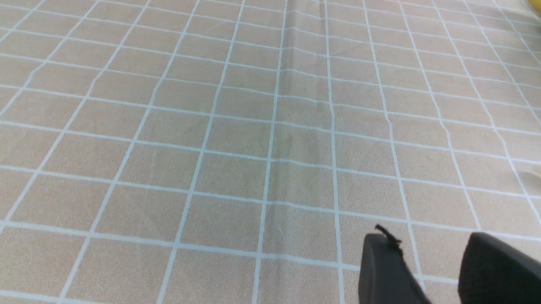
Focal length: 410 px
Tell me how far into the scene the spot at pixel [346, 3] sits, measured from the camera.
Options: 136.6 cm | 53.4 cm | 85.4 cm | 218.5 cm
53.4 cm

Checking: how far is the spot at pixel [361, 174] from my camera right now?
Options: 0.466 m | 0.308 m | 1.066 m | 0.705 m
0.308 m

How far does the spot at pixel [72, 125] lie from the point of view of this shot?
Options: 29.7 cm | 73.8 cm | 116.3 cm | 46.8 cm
29.7 cm

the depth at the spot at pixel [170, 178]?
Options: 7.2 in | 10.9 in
10.9 in

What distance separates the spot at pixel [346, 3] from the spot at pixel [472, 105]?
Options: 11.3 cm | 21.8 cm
21.8 cm

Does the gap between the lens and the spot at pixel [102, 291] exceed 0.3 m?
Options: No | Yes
No

